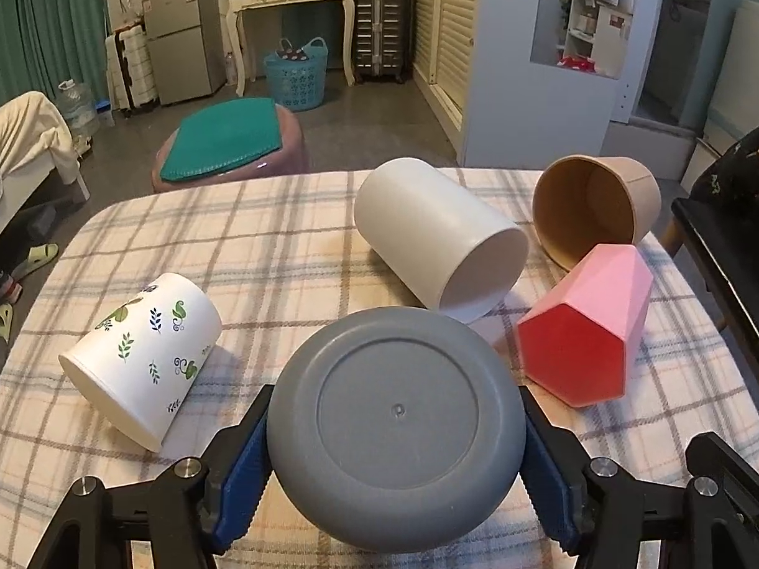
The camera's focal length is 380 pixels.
So how long's the white cup @ 451,247?
A: 8.0 cm
B: 11.4 cm
B

How far should the jaws open to grab the white cup @ 451,247?
A: 4.5 cm
B: 2.3 cm
C: 3.2 cm
D: 6.4 cm
D

Between the white cup @ 451,247 and the tan cup @ 586,199, which is nearer the lens?
A: the tan cup
B: the white cup
B

